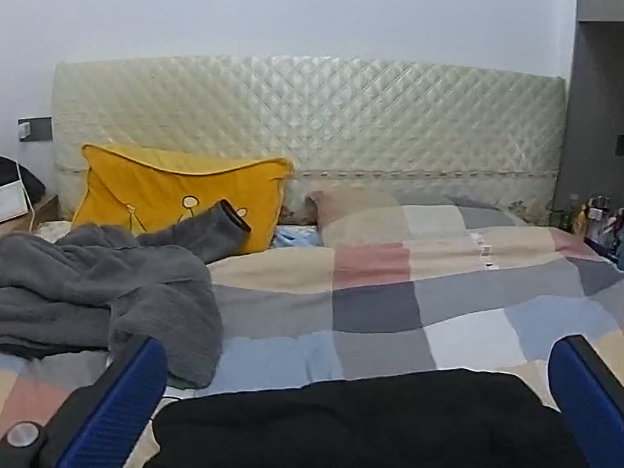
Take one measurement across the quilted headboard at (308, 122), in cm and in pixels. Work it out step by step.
Real span ≈ 41.3 cm
Edge pixels: (308, 192), (309, 57)
Apparent span = sqrt((309 - 308)^2 + (192 - 57)^2) = 135 px
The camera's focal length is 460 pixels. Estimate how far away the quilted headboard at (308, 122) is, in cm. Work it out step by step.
Depth = focal length * real span / apparent span = 460 * 41.3 / 135 = 140.7 cm
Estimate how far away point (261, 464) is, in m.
0.387
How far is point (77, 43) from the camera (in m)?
1.247
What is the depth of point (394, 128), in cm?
140.3
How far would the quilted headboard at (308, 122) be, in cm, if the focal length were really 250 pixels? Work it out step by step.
Depth = focal length * real span / apparent span = 250 * 41.3 / 135 = 76.5 cm
